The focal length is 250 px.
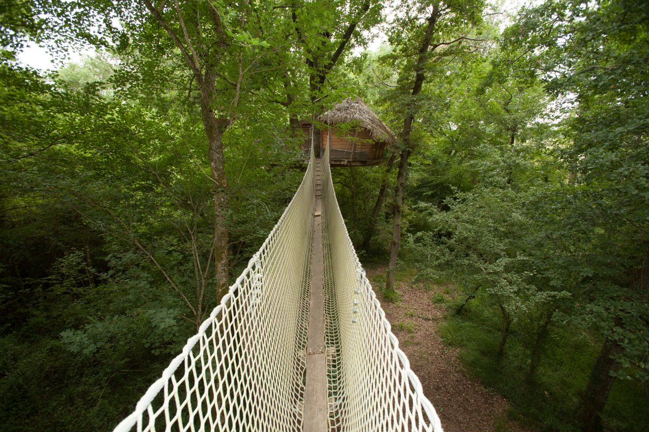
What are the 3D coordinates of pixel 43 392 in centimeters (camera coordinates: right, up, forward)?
(-254, -160, 226)

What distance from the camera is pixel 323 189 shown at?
8453mm

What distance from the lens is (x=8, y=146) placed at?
73.5 inches

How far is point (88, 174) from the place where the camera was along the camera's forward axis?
2223 millimetres

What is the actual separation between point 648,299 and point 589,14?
2575mm

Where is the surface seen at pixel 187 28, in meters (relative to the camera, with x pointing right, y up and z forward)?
(-1.29, 1.77, 2.35)

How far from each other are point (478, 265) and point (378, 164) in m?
4.81

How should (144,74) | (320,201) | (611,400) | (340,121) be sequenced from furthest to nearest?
(320,201)
(340,121)
(611,400)
(144,74)

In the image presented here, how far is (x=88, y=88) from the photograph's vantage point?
2.17 meters

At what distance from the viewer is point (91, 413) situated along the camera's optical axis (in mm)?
2277

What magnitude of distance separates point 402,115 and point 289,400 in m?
4.86

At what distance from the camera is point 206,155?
115 inches

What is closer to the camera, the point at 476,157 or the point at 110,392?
the point at 110,392

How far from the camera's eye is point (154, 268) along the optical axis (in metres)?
3.16

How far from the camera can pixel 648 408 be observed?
3.49 meters

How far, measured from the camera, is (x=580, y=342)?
14.6ft

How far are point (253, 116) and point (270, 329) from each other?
6.55 feet

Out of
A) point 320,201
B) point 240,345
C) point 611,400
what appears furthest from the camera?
point 320,201

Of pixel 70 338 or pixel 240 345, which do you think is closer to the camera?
pixel 240 345

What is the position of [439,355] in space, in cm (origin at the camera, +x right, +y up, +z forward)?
(218, -264, 472)

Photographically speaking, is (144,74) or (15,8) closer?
(15,8)

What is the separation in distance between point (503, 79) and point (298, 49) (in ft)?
9.62

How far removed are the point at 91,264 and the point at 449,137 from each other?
33.8ft
